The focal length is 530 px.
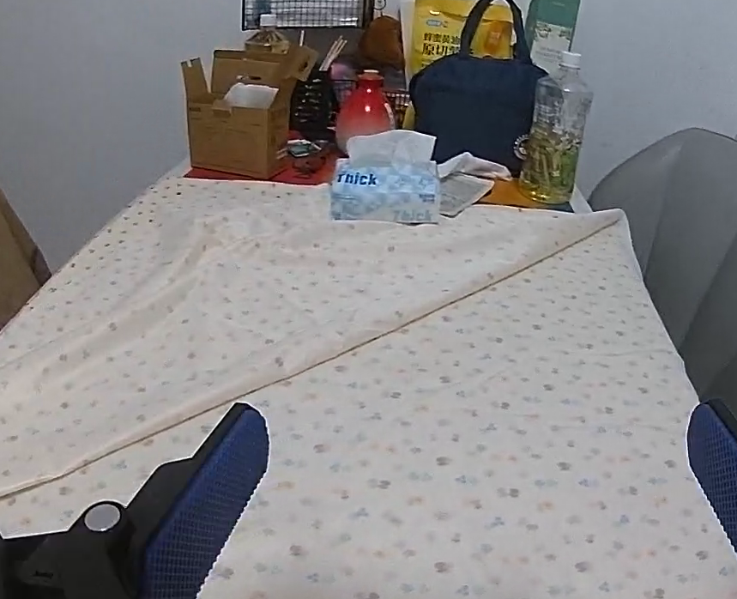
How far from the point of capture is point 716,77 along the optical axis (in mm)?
959

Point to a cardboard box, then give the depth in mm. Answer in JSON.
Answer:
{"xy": [236, 122], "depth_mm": 743}

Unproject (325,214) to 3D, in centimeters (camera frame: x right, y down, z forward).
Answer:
(-5.6, -10.6, 66.4)

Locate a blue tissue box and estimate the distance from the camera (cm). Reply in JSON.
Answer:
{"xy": [386, 190], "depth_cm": 63.3}

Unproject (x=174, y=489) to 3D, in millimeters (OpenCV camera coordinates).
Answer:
(-35, 33, 85)

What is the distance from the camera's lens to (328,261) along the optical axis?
1.879 ft

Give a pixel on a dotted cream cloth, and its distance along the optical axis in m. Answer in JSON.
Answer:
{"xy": [390, 396], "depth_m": 0.418}

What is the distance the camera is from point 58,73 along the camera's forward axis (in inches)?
45.89

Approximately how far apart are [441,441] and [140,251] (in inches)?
16.43

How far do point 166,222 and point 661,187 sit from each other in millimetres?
742

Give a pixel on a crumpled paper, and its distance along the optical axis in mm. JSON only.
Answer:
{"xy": [472, 186], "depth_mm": 782}

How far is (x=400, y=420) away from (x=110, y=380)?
9.72 inches

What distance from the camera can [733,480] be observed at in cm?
7.7

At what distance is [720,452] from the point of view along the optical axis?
0.084 metres

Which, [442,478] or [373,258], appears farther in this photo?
[373,258]

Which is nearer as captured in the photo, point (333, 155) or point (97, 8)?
point (333, 155)

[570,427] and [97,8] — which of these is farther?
[97,8]

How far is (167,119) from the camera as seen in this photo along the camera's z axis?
1.202 metres

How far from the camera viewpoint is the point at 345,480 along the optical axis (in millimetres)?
350

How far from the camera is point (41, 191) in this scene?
1.360 metres

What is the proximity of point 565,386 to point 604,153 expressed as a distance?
0.884 m
